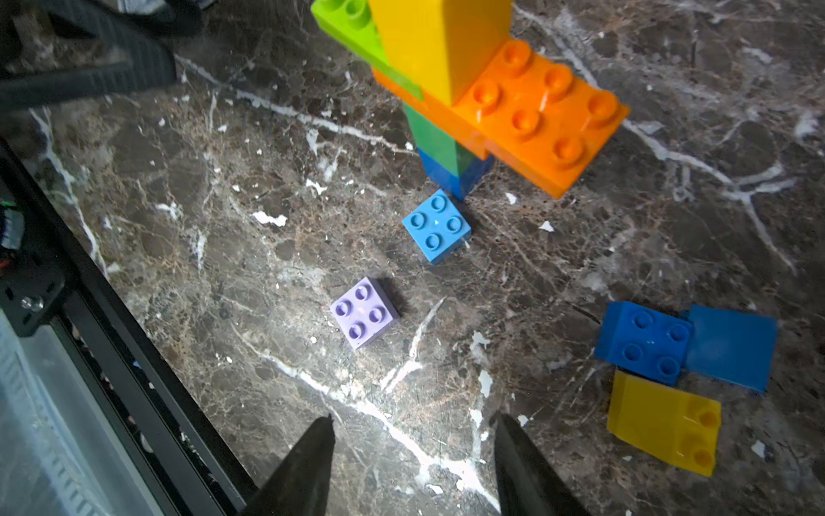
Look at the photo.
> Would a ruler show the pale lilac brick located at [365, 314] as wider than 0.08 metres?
Nope.
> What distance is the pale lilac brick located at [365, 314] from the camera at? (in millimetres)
I'd estimate 182 millimetres.
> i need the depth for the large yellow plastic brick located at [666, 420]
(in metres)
Close to 0.137 metres.
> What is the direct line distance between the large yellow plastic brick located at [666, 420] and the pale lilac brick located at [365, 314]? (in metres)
Best guess: 0.161 metres.
